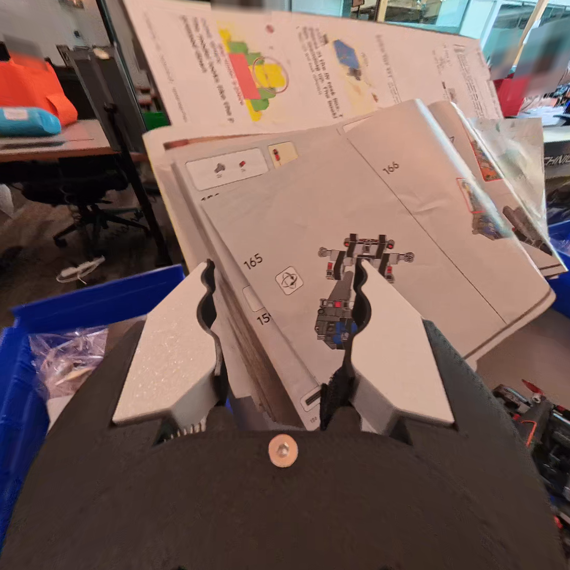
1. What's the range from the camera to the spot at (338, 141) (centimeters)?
18.8 centimeters
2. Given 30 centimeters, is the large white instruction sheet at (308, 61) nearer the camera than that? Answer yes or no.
Yes
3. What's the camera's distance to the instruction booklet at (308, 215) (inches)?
6.7 inches
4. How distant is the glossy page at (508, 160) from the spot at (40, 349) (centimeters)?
65.9 centimeters
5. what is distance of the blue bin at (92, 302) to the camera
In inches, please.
13.7 inches
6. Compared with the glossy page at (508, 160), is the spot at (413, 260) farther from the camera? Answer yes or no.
No
